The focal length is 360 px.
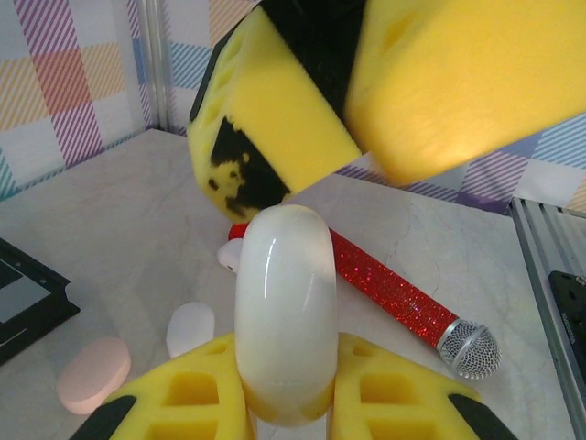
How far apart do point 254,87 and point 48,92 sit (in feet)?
1.997

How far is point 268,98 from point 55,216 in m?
0.496

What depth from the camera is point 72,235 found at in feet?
1.486

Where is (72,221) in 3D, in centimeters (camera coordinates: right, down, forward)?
(-28.7, 0.0, 47.6)

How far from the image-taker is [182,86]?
2.517 feet

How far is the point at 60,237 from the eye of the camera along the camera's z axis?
44.8 centimetres

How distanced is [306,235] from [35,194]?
58.6 cm

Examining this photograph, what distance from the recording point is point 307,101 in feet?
0.352

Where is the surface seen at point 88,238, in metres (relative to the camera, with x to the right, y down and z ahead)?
(-0.252, 0.022, 0.450)

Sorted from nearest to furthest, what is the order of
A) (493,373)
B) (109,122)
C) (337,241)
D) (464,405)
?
(464,405), (493,373), (337,241), (109,122)

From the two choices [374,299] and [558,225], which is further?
[558,225]

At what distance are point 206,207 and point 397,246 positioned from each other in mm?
279

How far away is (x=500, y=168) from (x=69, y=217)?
69.4 cm

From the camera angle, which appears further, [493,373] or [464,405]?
[493,373]

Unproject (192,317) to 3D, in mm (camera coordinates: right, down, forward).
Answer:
(-88, 89, 331)

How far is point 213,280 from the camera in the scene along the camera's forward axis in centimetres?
41.0

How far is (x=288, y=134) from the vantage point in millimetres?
99

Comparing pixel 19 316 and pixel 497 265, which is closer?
pixel 19 316

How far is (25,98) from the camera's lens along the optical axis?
0.523 meters

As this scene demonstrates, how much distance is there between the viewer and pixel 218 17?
67.0cm

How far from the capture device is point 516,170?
623 millimetres

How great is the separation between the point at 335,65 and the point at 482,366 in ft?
0.993

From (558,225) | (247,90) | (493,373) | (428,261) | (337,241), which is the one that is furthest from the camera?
(558,225)
